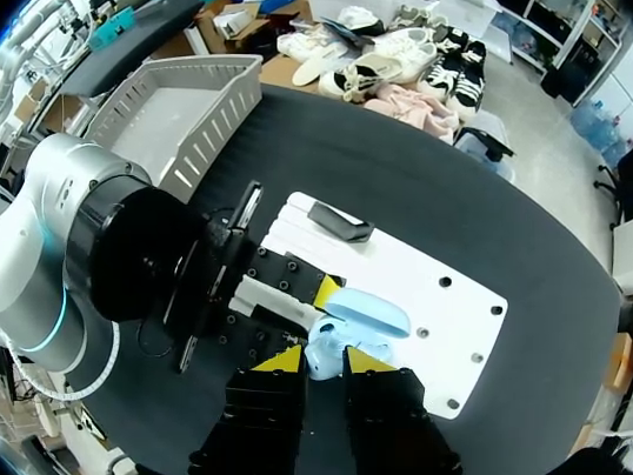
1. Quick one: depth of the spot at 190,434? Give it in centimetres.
Approximately 22.1 cm.
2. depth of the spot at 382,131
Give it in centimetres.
31.8 cm or so.
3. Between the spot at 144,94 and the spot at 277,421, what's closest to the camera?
The spot at 277,421, I think.
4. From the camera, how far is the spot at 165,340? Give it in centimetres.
Its depth is about 25.9 cm.
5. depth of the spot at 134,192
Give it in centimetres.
Close to 8.3 cm.
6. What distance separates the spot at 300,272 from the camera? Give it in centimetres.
It's 14.0 cm away.
